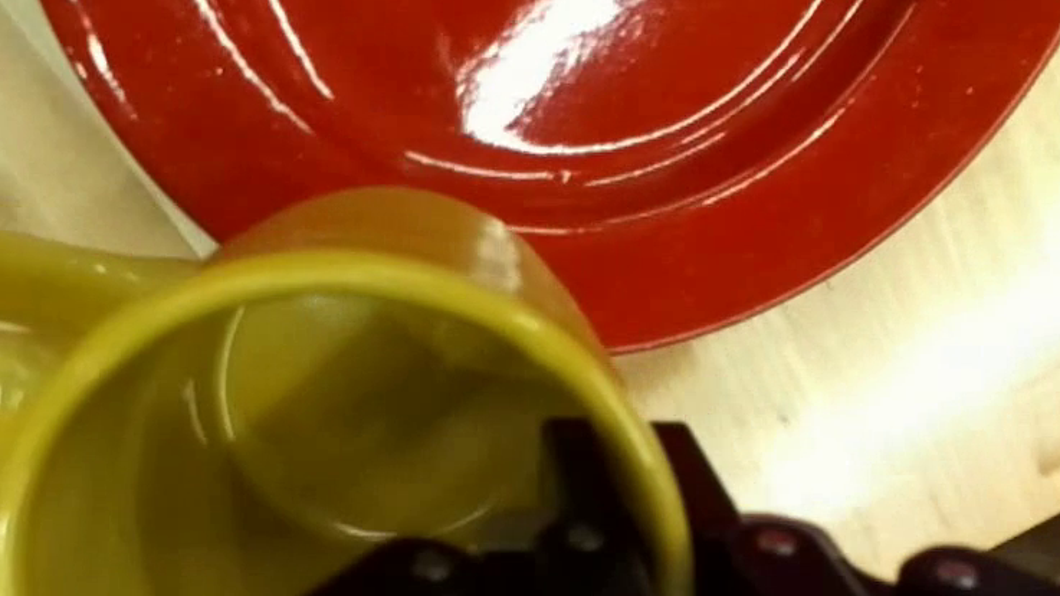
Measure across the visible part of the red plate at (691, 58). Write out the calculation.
Physical span ≈ 23.0 cm
Edge pixels: (99, 105), (1011, 105)
Span in pixels = 1011 - 99 = 912 px
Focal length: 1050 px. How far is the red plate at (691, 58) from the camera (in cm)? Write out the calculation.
Depth = focal length × physical span / span in pixels = 1050 × 23.0 / 912 = 26.5 cm
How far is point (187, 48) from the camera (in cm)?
25.3
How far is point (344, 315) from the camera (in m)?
0.208
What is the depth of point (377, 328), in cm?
20.9
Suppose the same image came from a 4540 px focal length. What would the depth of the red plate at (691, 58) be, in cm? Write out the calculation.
Depth = focal length × physical span / span in pixels = 4540 × 23.0 / 912 = 114.5 cm
